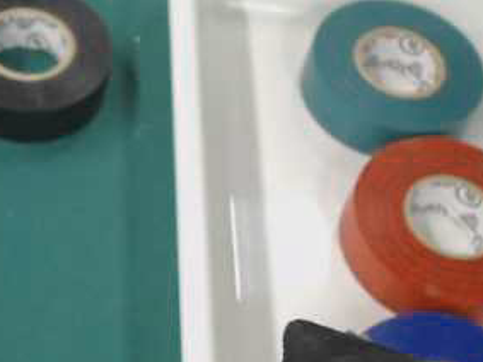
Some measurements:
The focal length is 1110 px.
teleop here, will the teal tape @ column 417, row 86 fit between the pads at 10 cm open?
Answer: Yes.
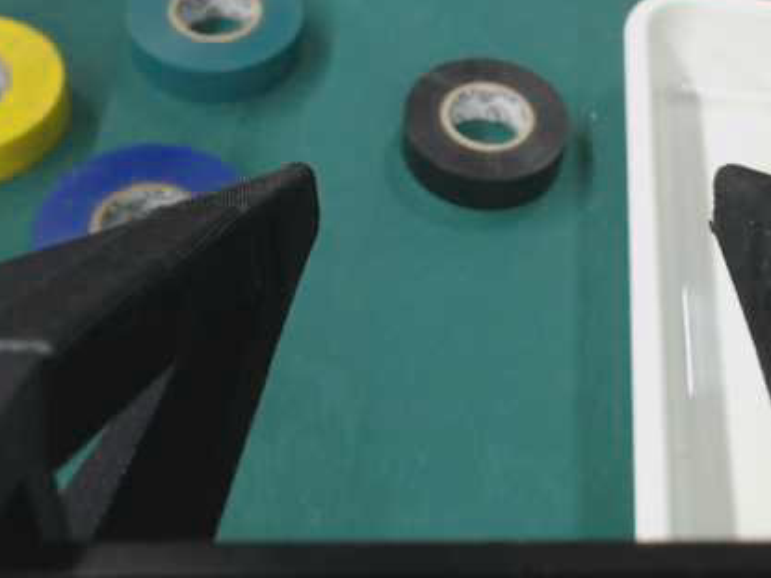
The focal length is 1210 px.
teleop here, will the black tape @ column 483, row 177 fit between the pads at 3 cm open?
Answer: No.
